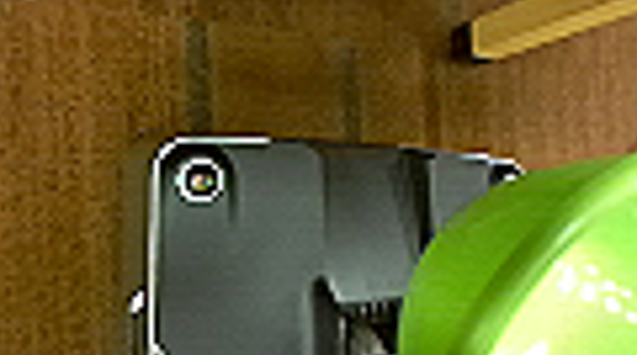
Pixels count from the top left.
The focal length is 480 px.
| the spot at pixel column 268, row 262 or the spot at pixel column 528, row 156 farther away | spot at pixel column 528, row 156 |
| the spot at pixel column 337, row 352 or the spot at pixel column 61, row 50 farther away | spot at pixel column 61, row 50 |
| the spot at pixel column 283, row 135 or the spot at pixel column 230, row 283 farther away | spot at pixel column 283, row 135 |
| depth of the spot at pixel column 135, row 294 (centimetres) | 61 |
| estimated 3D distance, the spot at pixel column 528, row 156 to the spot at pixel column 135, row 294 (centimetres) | 104 |
